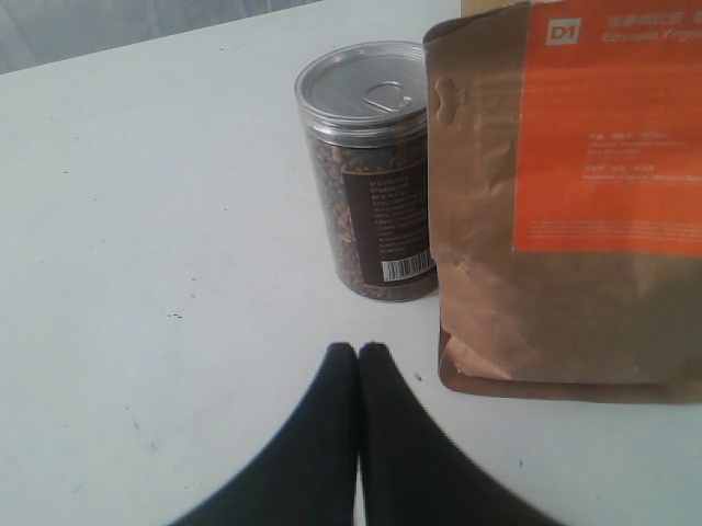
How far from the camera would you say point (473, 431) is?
0.789 ft

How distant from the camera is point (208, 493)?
0.234m

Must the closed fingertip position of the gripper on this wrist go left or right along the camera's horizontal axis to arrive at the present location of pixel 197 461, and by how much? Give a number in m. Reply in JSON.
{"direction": "left", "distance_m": 0.070}

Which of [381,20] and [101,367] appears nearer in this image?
[101,367]

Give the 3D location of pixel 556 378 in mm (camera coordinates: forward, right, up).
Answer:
(237, 90, -61)

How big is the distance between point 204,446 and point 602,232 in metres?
0.193

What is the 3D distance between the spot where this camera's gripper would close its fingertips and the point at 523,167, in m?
0.098

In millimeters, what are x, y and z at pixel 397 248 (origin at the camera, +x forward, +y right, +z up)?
(269, 24, -5)

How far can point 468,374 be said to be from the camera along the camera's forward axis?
9.81 inches

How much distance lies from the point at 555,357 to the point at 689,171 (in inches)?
3.66

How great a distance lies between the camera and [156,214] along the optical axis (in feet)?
1.290

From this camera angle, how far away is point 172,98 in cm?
54.1

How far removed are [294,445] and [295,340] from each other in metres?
0.216

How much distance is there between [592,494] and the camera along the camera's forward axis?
0.708 ft

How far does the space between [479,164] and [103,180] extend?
353 millimetres

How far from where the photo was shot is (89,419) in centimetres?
26.9

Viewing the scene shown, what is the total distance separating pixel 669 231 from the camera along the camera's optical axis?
178 millimetres

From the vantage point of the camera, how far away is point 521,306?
20.7 centimetres

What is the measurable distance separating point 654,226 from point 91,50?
74.0 cm

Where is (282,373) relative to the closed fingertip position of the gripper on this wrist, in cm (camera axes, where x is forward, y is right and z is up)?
(15.6, -3.6, -3.7)

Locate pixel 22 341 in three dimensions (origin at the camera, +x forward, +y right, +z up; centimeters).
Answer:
(31.4, -18.8, -5.9)

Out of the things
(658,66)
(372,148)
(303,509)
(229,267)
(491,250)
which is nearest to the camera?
(303,509)

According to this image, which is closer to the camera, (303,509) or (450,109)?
(303,509)

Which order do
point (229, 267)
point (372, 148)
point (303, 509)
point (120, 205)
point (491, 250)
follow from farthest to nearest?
point (120, 205) → point (229, 267) → point (372, 148) → point (491, 250) → point (303, 509)

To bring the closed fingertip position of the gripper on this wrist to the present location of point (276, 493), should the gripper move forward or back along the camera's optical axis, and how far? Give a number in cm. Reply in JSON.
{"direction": "back", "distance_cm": 5.5}

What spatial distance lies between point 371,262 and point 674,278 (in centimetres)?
13.5

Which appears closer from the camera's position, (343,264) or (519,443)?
(519,443)
